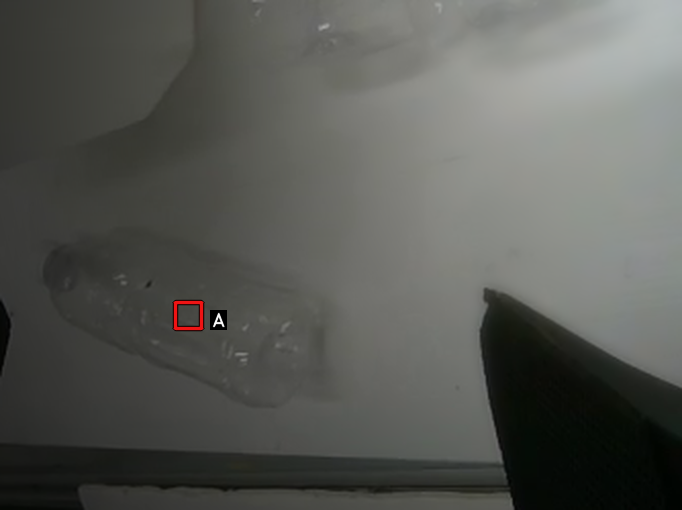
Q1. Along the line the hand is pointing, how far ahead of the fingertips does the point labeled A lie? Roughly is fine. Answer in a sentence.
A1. The approach-axis offset between the TCP and the point labeled A is 18 cm.

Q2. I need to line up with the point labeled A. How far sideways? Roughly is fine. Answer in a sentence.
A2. The lateral offset of the point labeled A from the gripper fingertips is 5 cm to the left.

